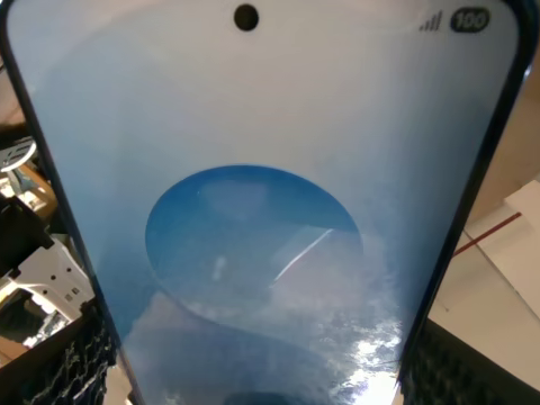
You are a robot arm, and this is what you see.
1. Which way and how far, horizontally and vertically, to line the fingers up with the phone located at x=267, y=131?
3 mm to the right and 55 mm up
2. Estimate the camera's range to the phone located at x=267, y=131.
65 mm
